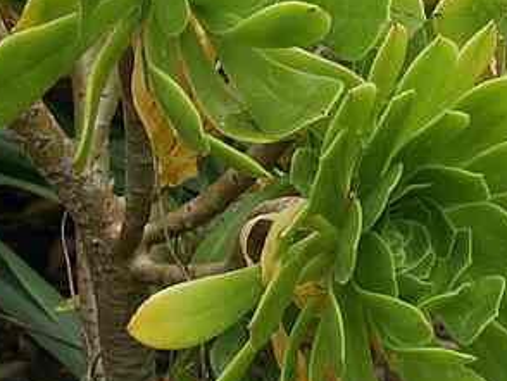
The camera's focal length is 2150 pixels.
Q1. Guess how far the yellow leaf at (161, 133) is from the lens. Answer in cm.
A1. around 83.5 cm

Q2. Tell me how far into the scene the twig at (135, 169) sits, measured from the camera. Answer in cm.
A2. around 86.7 cm

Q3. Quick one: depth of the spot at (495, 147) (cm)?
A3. around 83.9 cm

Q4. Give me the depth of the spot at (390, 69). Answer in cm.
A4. around 81.5 cm

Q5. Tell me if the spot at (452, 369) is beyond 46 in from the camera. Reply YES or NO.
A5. NO

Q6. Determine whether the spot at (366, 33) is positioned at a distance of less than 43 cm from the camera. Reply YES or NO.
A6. NO

